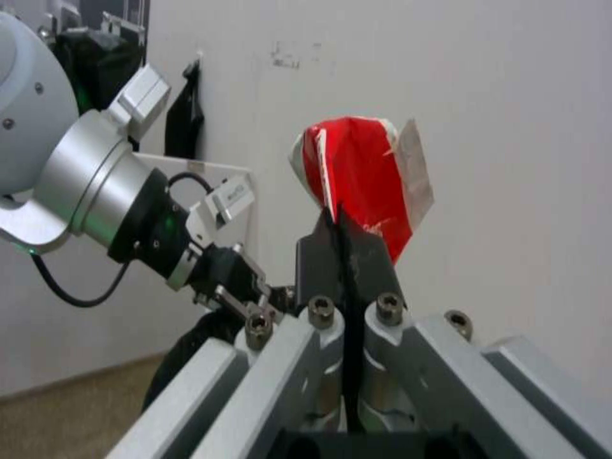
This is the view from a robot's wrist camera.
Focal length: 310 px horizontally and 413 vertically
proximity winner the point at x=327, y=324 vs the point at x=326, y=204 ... The point at x=327, y=324.
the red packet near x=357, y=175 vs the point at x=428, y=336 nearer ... The point at x=428, y=336.
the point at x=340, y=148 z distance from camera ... 14.4cm.
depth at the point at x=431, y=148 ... 49.6cm.
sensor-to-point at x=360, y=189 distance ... 15.4cm.
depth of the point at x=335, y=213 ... 13.8cm.
